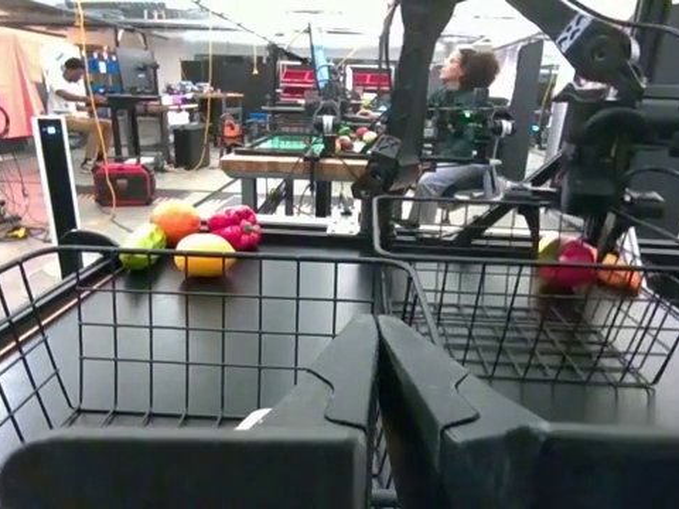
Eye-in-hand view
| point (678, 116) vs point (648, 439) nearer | point (648, 439) |
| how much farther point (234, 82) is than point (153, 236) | 153 inches |
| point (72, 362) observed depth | 16 inches |
